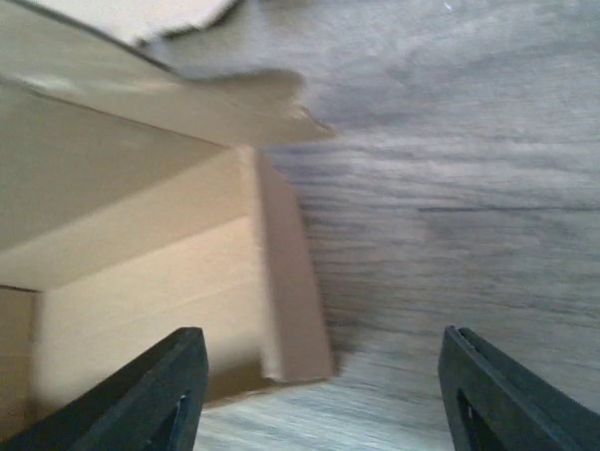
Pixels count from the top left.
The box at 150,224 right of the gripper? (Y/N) N.
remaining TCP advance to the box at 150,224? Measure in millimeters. 98
